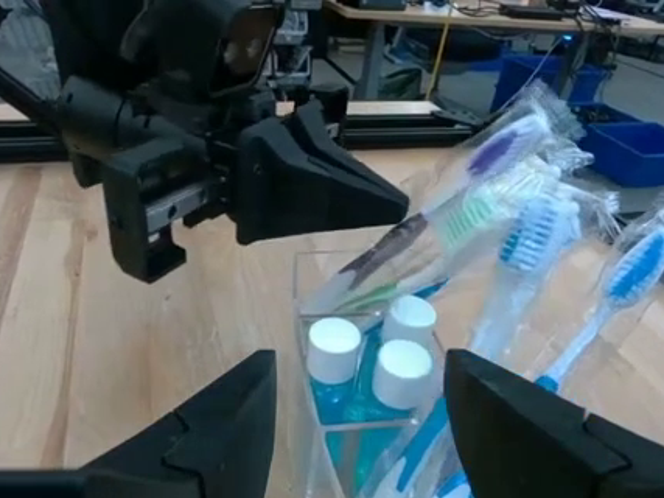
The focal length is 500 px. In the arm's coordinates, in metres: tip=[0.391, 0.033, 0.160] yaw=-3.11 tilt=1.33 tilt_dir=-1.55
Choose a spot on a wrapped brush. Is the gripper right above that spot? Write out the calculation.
Wrapped brush: pixel (465, 210)
Spot straight below the gripper: below the image
Offset right in the image ≈ 0.045 m
Offset up in the image ≈ 0.085 m
Image right, in the arm's axes = (cos(yaw), sin(yaw)) = (cos(-3.11), sin(-3.11)) = (-1.000, -0.032)
Image up, in the arm's axes = (-sin(yaw), cos(yaw)) = (0.032, -1.000)
Move = offset right × image right + offset up × image up = 0.045 × (-1.000, -0.032) + 0.085 × (0.032, -1.000) = (-0.042, -0.086) m
Goal = tip + move = (0.391, 0.033) + (-0.042, -0.086) = (0.349, -0.053) m
Distance to move = √((-0.042)² + (-0.086)²) = 0.096 m
Lined up (within 0.02 m)? 0.096 ≥ 0.02, so no
